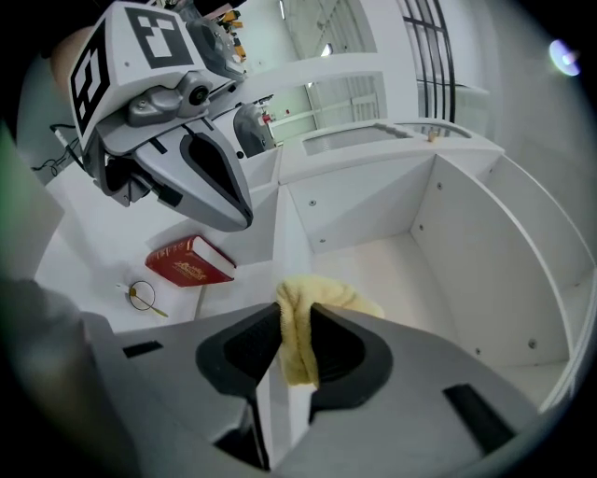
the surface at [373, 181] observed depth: 24.0 cm
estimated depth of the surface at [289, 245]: 17.2 cm
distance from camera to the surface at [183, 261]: 31.2 cm
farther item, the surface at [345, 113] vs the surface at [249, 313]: the surface at [345, 113]
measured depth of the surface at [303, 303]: 10.0 cm
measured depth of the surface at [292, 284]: 10.7 cm
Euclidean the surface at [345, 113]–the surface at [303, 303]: 358.6 cm
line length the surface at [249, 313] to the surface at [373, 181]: 28.1 cm
